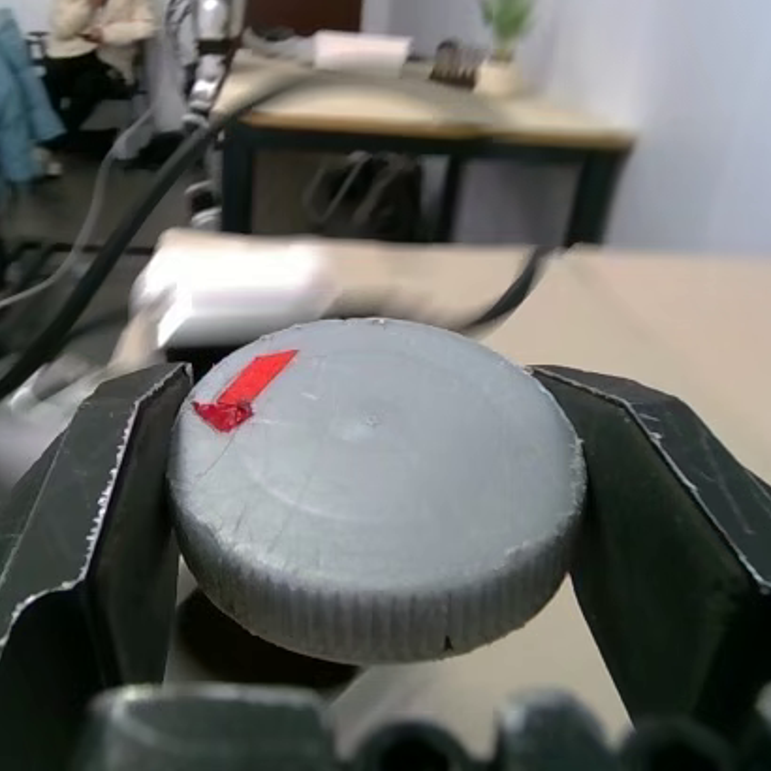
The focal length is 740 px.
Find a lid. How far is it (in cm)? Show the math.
Pixel: (378, 499)
Edge pixels: (172, 492), (583, 492)
Apparent size = 583 - 172 = 411 px
Real size ≈ 4.4 cm
Distance from the camera = focal length * real size / apparent size = 740 * 4.4 / 411 = 7.9 cm
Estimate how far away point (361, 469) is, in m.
0.082
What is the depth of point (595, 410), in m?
0.085
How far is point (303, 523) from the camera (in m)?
0.076
